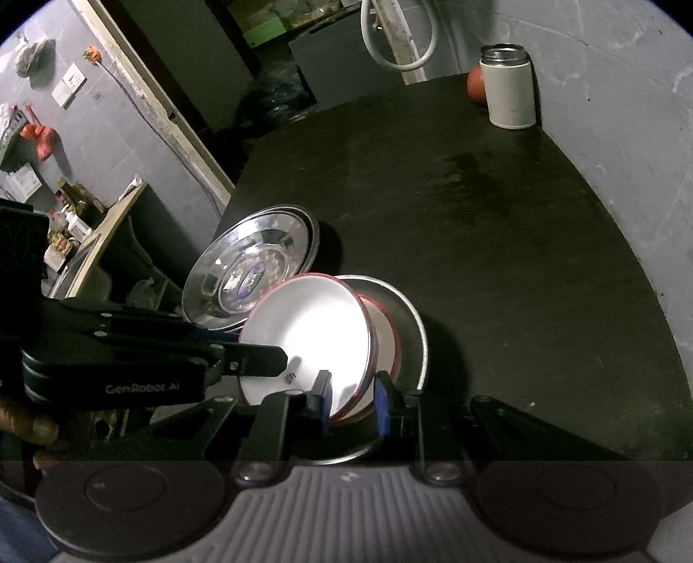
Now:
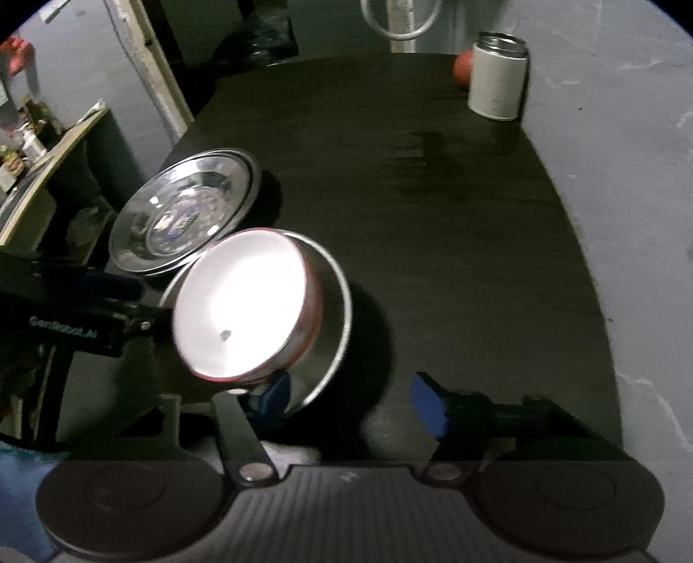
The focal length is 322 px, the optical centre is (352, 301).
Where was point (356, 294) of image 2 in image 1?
[428, 319]
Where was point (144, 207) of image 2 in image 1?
[211, 270]
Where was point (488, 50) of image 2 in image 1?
[494, 64]
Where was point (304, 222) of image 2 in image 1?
[367, 264]
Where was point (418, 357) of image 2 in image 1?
[494, 365]
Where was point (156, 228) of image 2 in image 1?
[225, 288]
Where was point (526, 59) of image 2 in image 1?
[530, 64]
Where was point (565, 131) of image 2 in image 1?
[581, 123]
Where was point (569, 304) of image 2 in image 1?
[621, 288]
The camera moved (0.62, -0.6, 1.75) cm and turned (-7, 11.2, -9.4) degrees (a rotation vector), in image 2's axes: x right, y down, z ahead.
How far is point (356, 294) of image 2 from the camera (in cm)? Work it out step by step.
Match in image 1: (428, 319)
Lens distortion: small
Corrected for the turn = (428, 319) rotated by (7, -11.2, 9.4) degrees = (363, 286)
Parallax in y = 286 − 294 = -8 px, too small to triangulate
Depth by eye ≈ 22.6 cm
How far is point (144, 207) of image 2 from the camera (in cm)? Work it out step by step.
Match in image 1: (211, 270)
Lens distortion: too large to triangulate
Depth by eye ≈ 28.3 cm
